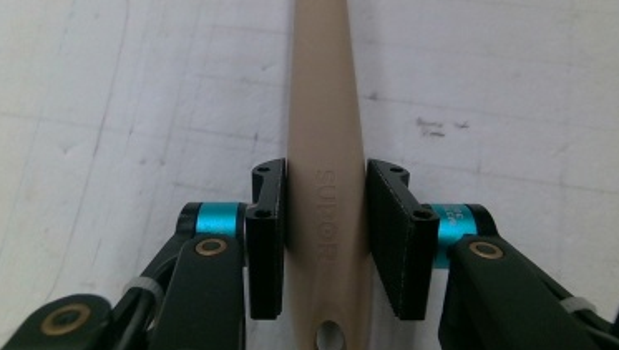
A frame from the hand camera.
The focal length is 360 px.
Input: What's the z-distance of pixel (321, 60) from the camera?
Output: roughly 3.9 in
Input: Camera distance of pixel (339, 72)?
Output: roughly 3.8 in
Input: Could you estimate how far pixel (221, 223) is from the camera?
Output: roughly 2.8 in
